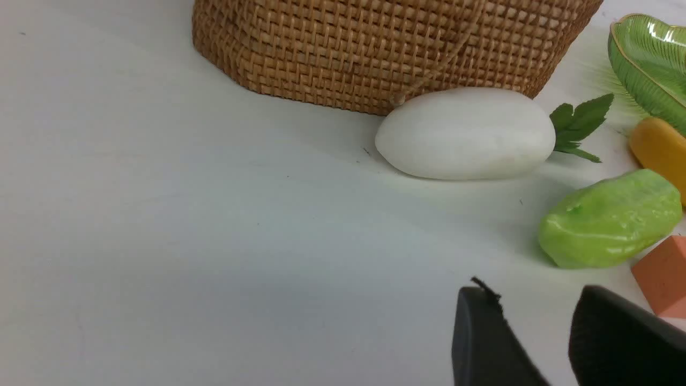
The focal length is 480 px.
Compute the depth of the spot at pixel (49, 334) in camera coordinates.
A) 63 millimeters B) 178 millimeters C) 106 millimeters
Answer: B)
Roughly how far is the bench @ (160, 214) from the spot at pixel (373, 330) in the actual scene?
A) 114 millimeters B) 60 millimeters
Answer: A)
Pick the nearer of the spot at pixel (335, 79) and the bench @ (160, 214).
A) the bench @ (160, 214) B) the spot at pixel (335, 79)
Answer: A)
